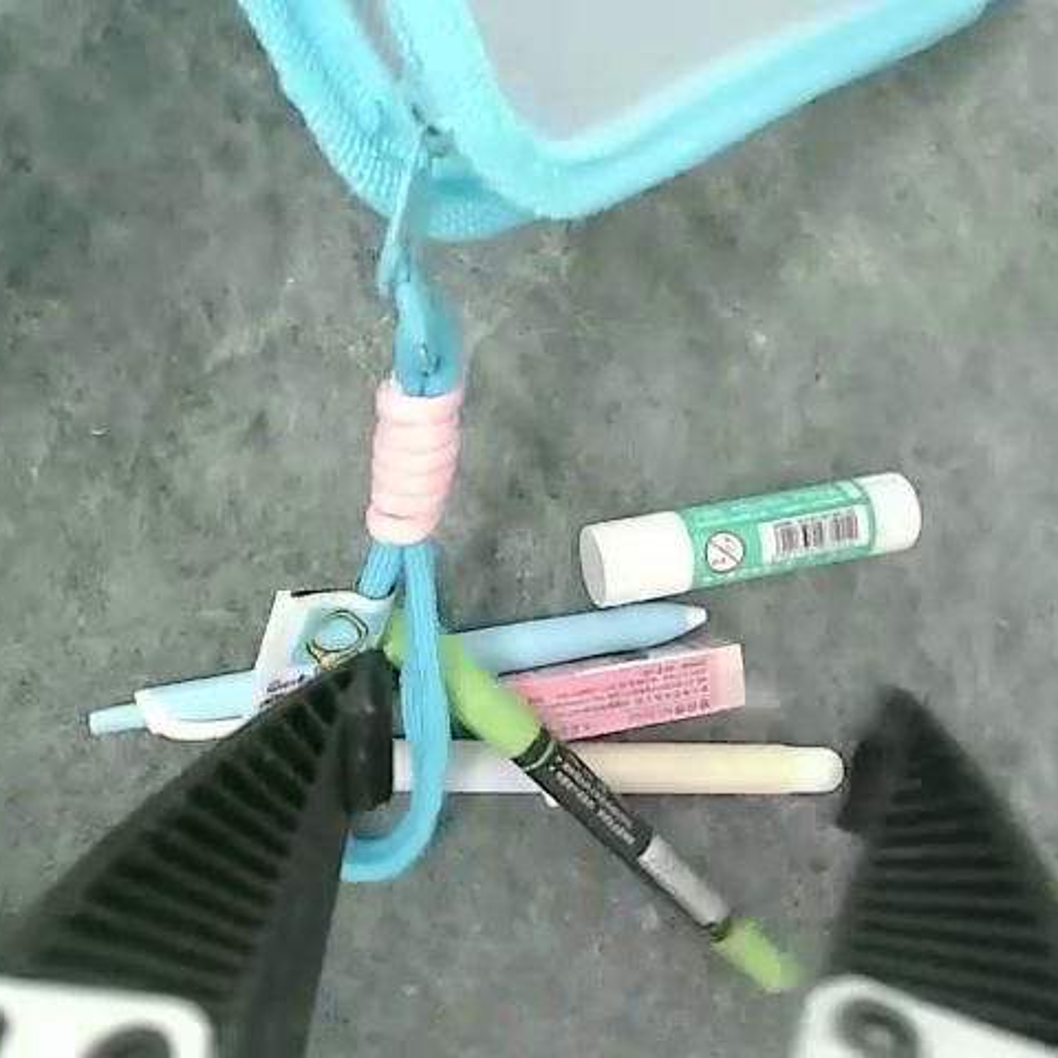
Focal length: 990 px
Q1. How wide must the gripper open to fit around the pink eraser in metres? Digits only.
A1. 0.02

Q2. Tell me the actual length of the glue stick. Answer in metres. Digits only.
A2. 0.09

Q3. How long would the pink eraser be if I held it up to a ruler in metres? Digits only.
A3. 0.05

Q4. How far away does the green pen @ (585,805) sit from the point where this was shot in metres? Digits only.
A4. 0.23

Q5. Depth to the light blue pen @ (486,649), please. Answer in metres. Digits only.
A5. 0.23

